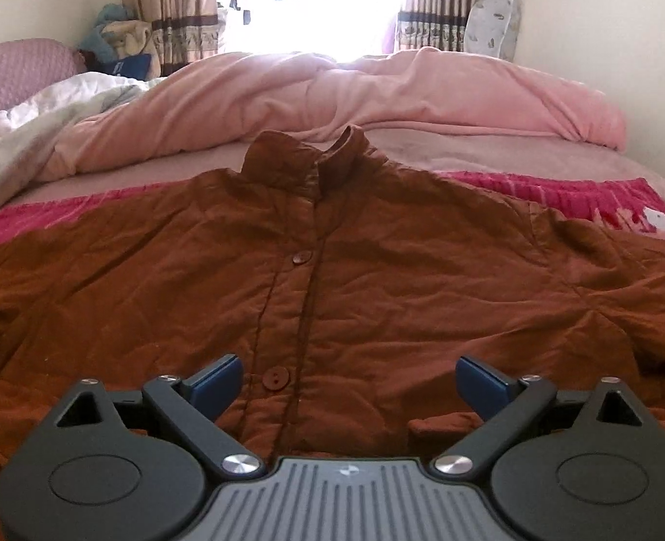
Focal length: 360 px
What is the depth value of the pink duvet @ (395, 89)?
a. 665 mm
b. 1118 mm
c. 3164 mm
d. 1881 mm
a
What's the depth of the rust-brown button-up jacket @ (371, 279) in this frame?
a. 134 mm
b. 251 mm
b
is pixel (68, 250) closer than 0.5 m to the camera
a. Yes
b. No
a
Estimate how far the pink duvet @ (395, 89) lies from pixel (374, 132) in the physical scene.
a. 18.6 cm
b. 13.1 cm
b
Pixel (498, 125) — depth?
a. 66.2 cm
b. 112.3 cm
a
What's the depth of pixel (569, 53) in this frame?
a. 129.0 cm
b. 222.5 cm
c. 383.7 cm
a
